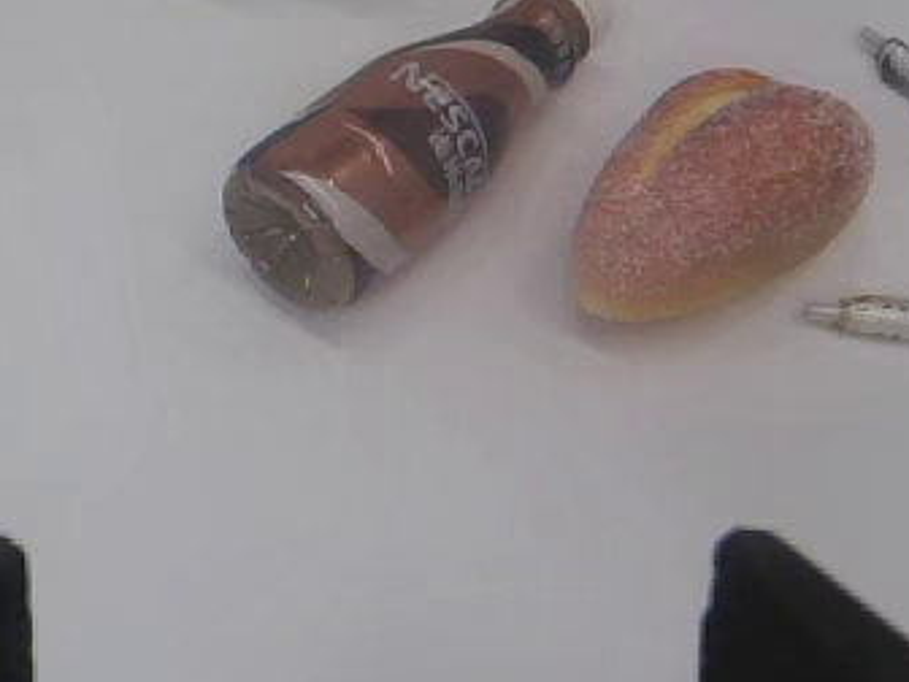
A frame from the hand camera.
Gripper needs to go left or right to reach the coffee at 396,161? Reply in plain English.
For alignment with the coffee at 396,161, the direction of travel is right.
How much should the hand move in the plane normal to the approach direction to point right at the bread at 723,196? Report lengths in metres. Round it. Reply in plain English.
To center the bread at 723,196 on the tool axis, the gripper moves 0.11 m right and 0.05 m down.
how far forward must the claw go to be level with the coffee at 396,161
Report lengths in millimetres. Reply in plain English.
Depth-wise, along the approach, the coffee at 396,161 lies in front of the fingers by 293 mm.
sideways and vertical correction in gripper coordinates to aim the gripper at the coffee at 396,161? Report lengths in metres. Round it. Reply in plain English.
The sideways and vertical offset from the gripper's axis to the coffee at 396,161 is 0.01 m right and 0.04 m down.
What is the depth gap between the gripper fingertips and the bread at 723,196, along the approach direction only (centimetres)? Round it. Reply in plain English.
Along the tool axis, the bread at 723,196 sits beyond the tool tip by 28 cm.
